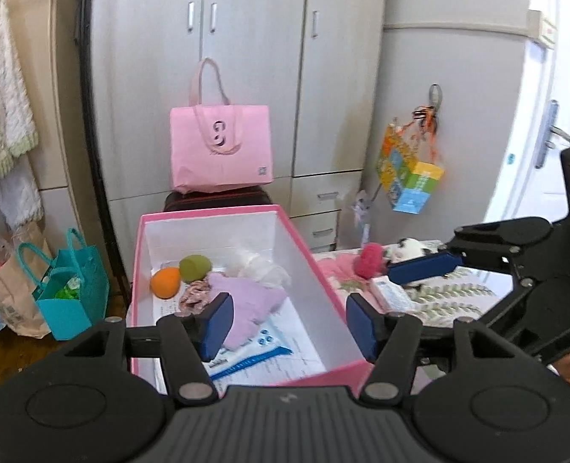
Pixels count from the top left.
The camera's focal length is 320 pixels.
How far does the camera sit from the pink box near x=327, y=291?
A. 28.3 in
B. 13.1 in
B
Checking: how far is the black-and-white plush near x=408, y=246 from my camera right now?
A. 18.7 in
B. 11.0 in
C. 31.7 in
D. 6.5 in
A
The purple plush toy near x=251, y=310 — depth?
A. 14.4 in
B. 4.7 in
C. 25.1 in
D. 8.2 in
A
